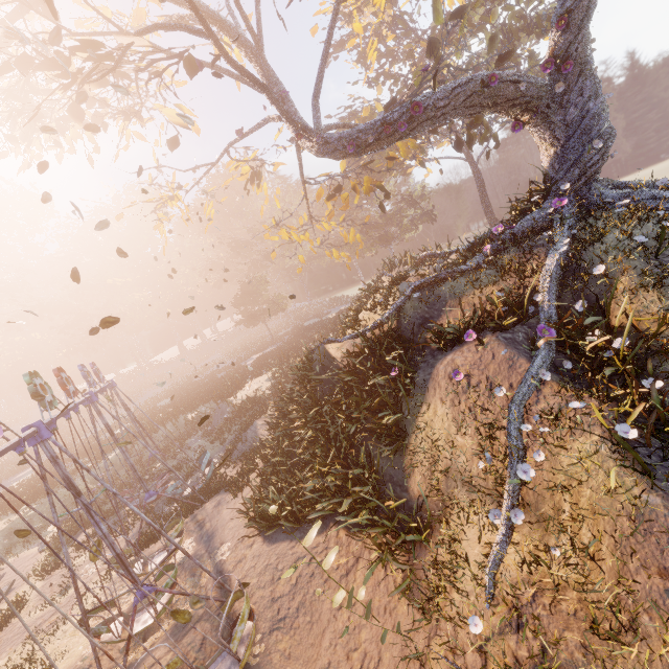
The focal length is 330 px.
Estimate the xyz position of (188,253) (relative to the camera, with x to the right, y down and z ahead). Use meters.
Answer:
(-27.95, -15.53, 64.12)

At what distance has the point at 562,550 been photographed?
5211 mm

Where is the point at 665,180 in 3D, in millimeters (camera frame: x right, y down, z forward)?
(9064, -4224, 9164)

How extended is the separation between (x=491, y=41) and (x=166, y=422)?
3064cm

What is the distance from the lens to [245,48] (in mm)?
14148

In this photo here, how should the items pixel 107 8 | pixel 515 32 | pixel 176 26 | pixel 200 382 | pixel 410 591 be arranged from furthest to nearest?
pixel 200 382 → pixel 515 32 → pixel 107 8 → pixel 176 26 → pixel 410 591

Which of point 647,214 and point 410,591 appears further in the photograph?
point 647,214

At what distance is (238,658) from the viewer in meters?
6.57

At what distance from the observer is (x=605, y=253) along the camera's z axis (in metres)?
7.77

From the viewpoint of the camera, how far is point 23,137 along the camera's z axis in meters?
18.0

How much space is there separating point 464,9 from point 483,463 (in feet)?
51.0

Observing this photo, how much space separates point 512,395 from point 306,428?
20.9 ft

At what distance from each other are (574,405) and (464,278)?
5900 mm

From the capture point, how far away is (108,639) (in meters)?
8.66

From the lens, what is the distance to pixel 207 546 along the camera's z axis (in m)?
11.4

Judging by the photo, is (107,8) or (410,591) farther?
(107,8)

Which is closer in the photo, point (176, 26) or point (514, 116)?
point (176, 26)

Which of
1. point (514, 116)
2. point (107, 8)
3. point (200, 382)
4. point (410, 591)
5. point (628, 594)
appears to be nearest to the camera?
point (628, 594)

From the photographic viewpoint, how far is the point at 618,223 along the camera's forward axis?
841 cm

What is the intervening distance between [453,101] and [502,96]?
1.51m

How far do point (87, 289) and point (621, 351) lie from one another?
67.2m

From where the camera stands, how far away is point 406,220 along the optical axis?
158 feet

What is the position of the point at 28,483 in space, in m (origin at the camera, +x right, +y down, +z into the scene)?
(-24.62, 12.00, 26.94)
